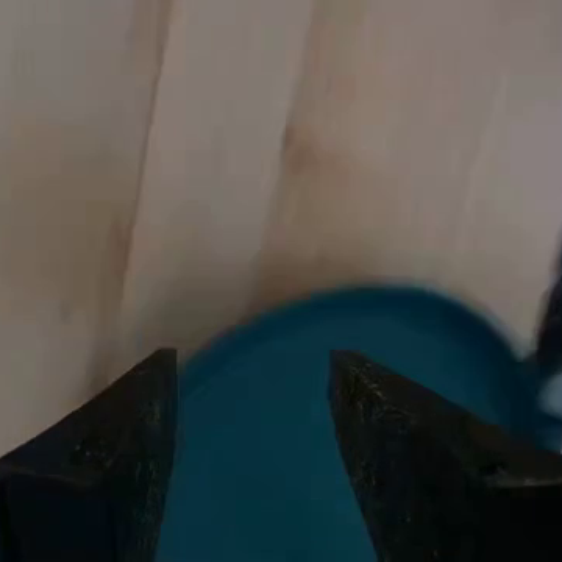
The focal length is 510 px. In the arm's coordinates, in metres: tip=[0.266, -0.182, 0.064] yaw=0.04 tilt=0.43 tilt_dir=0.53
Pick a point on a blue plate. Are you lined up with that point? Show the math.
Blue plate: pixel (250, 489)
Spot straight below the gripper: (166, 311)
Error right in the image ~ 0.030 m
Error up in the image ~ -0.070 m
Image right, in the arm's axes = (cos(yaw), sin(yaw)) = (cos(0.04), sin(0.04)) = (0.999, 0.040)
Image up, in the arm's axes = (-sin(yaw), cos(yaw)) = (-0.040, 0.999)
Move = error right * image right + error up * image up = 0.030 * (0.999, 0.040) + (-0.070) * (-0.040, 0.999) = (0.033, -0.069) m
Target = tip + move = (0.266, -0.182) + (0.033, -0.069) = (0.299, -0.251) m
Length of the move = sqrt(0.033**2 + (-0.069)**2) = 0.076 m
Lined up (within 0.02 m)? 0.076 >= 0.02, so no
